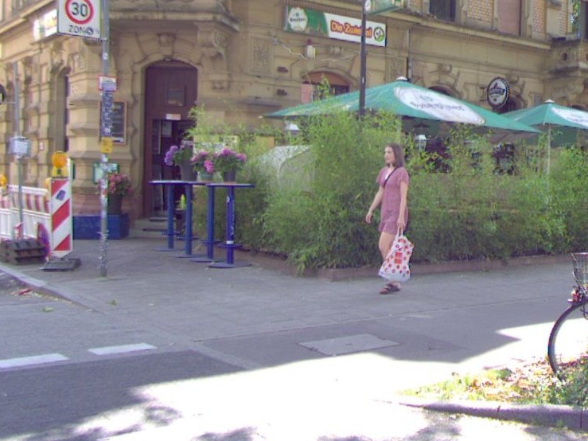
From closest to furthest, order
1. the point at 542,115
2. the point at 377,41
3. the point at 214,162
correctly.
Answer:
the point at 214,162
the point at 542,115
the point at 377,41

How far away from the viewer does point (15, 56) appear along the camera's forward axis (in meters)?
22.6

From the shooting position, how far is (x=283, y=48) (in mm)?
16692

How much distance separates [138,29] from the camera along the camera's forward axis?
16714 millimetres

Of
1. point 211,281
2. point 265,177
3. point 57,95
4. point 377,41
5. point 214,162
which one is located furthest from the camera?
point 57,95

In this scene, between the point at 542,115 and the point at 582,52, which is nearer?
the point at 542,115

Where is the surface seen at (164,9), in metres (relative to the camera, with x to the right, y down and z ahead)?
(-2.39, -3.83, 15.33)

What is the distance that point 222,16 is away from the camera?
15.2 m

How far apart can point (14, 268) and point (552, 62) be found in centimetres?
1515

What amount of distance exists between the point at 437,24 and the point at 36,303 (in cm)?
1263

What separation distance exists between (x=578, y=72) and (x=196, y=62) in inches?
402

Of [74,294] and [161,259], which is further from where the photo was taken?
[161,259]

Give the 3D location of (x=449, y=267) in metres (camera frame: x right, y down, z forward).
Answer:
(2.34, 0.69, 11.69)

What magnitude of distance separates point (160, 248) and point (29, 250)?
7.52ft

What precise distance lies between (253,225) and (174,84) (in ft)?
17.3

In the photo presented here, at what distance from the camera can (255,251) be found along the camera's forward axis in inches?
491

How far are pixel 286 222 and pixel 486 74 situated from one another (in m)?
10.7

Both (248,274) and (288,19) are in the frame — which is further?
(288,19)

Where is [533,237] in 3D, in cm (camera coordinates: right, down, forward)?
(404, 29, 1290)

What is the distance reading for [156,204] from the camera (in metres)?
18.0

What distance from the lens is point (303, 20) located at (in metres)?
16.7

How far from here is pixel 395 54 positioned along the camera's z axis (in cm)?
1825

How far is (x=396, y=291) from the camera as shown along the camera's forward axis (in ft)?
31.4
